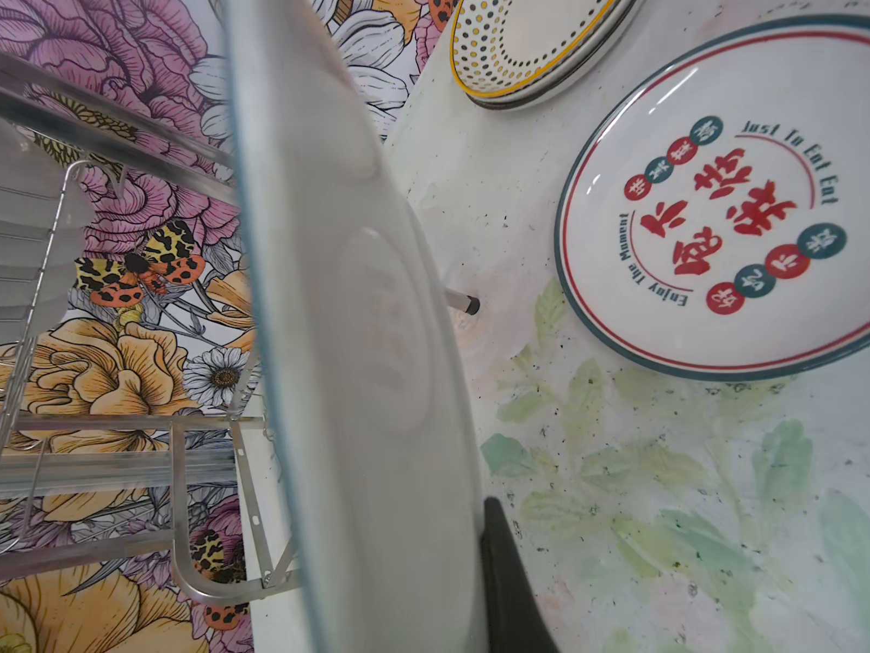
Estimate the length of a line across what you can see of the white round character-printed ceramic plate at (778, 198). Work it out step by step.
Physical span ≈ 19.0 cm
Edge pixels: (714, 41), (845, 355)
Span in the image = √((845 - 714)² + (355 - 41)²) = 340 px
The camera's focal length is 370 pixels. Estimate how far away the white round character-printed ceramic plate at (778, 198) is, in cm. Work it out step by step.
Depth = focal length · physical span / span in the image = 370 · 19.0 / 340 = 20.7 cm
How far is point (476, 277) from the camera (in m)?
0.362
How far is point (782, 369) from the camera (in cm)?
17.7
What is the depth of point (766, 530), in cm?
18.8
